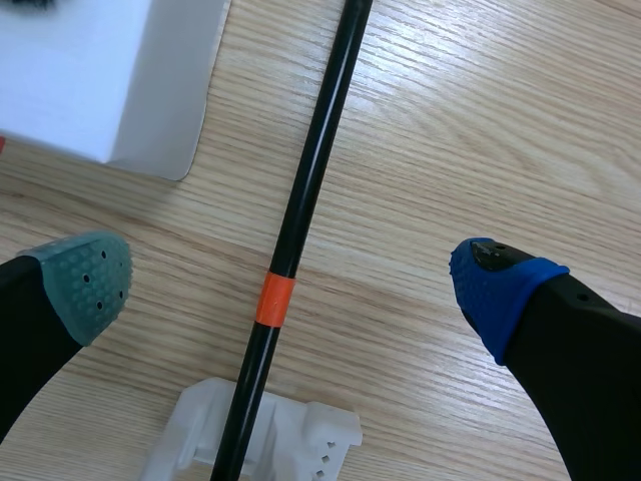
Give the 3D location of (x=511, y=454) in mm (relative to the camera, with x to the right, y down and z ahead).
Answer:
(99, 116, 207)

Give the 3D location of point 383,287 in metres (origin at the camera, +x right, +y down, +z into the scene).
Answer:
(0.027, 0.024, 0.192)

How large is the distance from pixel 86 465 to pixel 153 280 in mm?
99

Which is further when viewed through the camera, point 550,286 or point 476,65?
point 476,65

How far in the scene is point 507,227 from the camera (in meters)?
0.195

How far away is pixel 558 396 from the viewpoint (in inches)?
2.98

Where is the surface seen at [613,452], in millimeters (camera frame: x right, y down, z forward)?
(47, 35, 63)

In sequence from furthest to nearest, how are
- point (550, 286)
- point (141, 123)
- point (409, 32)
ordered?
point (409, 32)
point (141, 123)
point (550, 286)

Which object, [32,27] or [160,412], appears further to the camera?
[160,412]

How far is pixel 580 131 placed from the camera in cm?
19.3

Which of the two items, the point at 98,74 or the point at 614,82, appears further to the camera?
the point at 614,82

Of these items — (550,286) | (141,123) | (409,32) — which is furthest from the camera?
(409,32)

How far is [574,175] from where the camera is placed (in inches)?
7.67

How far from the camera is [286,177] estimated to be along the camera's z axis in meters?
0.183

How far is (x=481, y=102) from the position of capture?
18.8 centimetres

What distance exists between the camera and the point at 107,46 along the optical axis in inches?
3.80

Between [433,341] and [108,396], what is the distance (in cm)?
16.1

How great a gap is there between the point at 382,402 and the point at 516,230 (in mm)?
110

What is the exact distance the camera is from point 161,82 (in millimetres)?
122

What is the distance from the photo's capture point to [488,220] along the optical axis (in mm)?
193

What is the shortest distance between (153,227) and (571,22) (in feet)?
0.731

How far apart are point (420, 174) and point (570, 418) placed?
0.435 ft

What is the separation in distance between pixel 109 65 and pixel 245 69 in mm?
88
